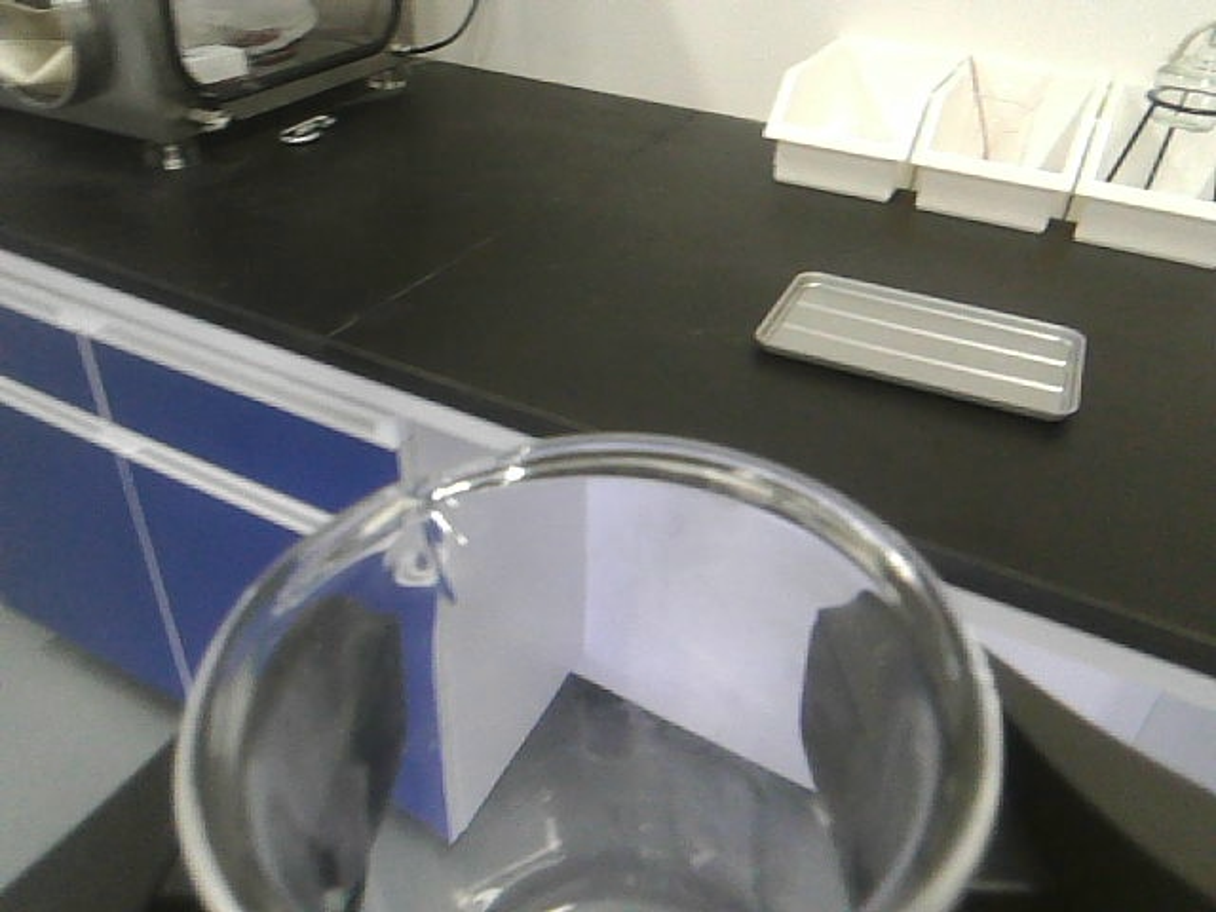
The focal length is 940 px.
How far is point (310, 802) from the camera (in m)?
0.098
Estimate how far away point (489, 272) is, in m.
0.853
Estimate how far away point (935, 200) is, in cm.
99.8
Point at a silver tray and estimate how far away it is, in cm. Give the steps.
Location: (969, 352)
Edges: (774, 308), (1079, 378)
Apparent size = sqrt((1079 - 774)**2 + (378 - 308)**2) = 313 px
True size ~ 23.7 cm
Depth = focal length * true size / apparent size = 940 * 23.7 / 313 = 71.2 cm
